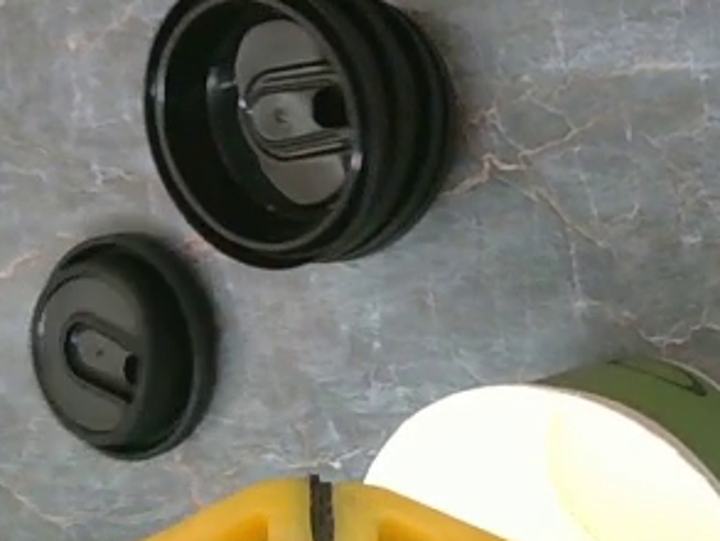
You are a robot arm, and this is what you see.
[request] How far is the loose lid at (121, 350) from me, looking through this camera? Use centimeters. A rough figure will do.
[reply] 37 cm
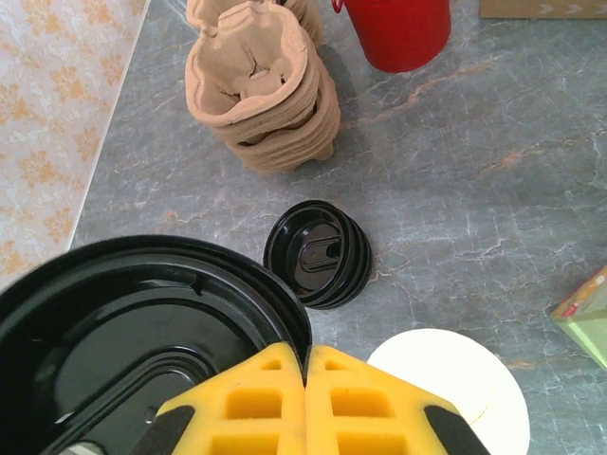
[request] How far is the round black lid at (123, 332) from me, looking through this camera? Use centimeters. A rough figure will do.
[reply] 11 cm
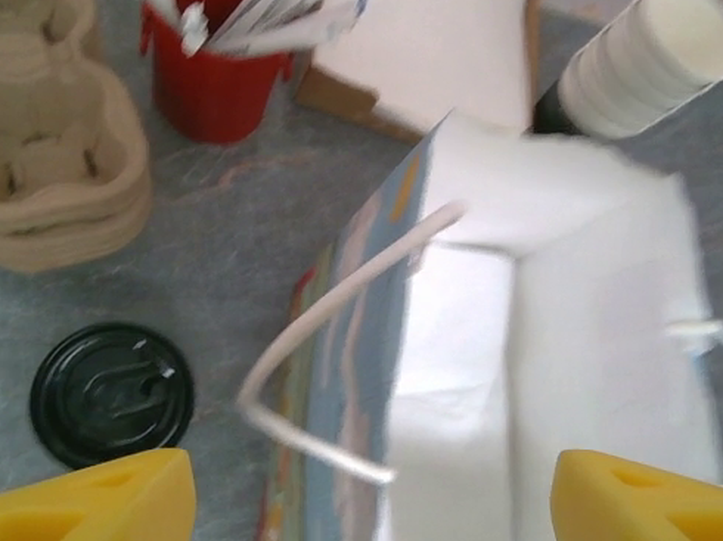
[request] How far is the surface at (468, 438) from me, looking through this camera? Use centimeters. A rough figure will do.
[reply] 32 cm
